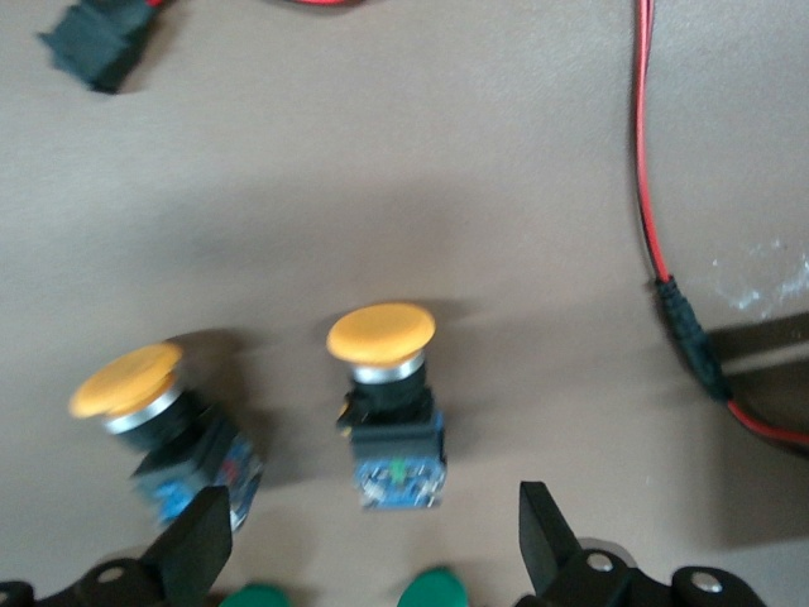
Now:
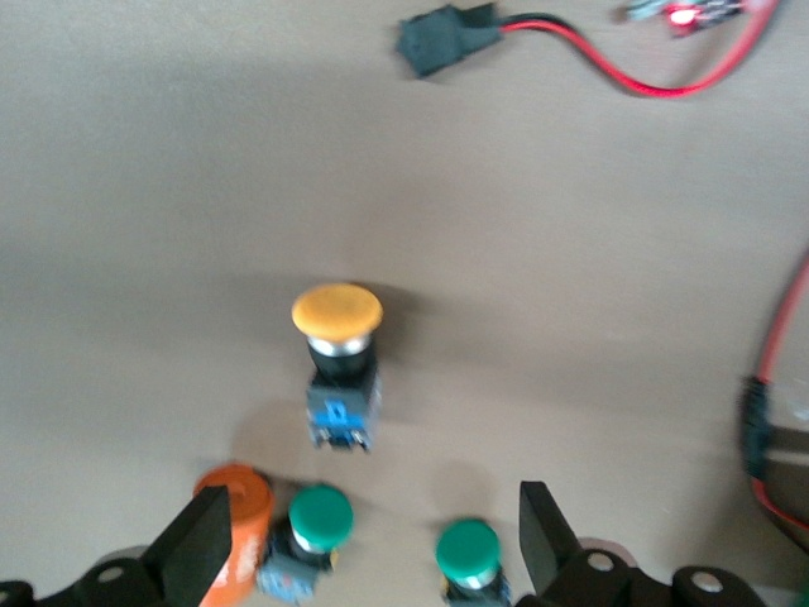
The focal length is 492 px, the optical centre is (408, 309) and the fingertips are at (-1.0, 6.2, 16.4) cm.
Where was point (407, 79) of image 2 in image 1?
[98, 96]
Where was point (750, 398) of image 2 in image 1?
[665, 306]
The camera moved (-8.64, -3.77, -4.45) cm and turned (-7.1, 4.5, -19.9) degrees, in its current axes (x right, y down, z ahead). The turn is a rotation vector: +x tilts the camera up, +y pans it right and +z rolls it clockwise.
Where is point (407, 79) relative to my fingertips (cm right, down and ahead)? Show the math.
Same point in image 1: (98, 96)
Lens distortion: small
Without the rotation = (98, 96) rotated by (7.1, -4.5, 19.9) degrees = (130, -109)
Shift in x = 130 - 407 = -277 px
Pixels from centre = 130 - 408 = -278 px
Depth = (focal length × move right - pixels from centre × move ahead) / shift = (492 × (-8.64) - (-278) × (-4.45)) / (-277) = (-4250.88 - 1237.1) / (-277) = -5487.98 / (-277) = 19.8 cm
Right of the camera = (x - centre x) × depth / focal length = (407 - 408) × 19.8 / 492 = 0.0 cm
Down from the camera = (y - centre y) × depth / focal length = (79 - 309) × 19.8 / 492 = -9.3 cm
Offset = (right, down, depth) - fingertips = (0.0, -9.3, 19.8) - (-1.0, 6.2, 16.4) = (1.0, -15.5, 3.4) cm
Would closing now pinch that exact spot? no
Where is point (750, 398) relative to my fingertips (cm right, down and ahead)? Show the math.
Same point in image 1: (665, 306)
Lens distortion: small
Without the rotation = (665, 306) rotated by (7.1, -4.5, 19.9) degrees = (614, 325)
Shift in x = 614 - 750 = -136 px
Pixels from centre = 614 - 408 = 206 px
Depth = (focal length × move right - pixels from centre × move ahead) / shift = (492 × (-8.64) - 206 × (-4.45)) / (-136) = (-4250.88 - (-916.7)) / (-136) = -3334.18 / (-136) = 24.5 cm
Right of the camera ≈ 17.3 cm
Down from the camera ≈ 4.5 cm
Offset = (right, down, depth) - fingertips = (17.3, 4.5, 24.5) - (-1.0, 6.2, 16.4) = (18.3, -1.7, 8.1) cm
Would closing now pinch that exact spot? no
